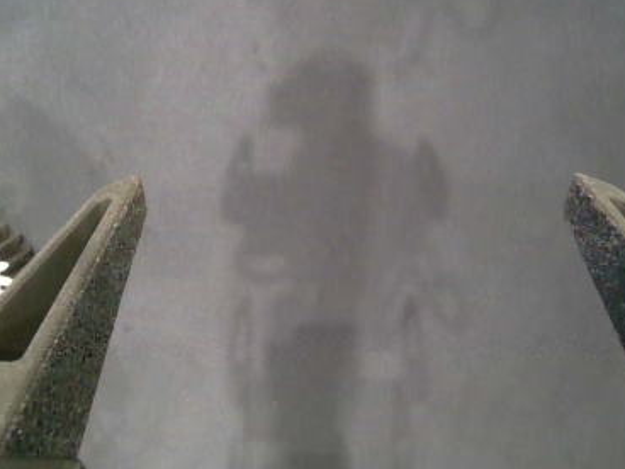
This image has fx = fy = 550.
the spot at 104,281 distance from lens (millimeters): 102
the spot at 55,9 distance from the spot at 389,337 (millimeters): 278
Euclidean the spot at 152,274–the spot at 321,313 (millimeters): 110
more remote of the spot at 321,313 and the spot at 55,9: spot at 321,313
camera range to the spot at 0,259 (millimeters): 315
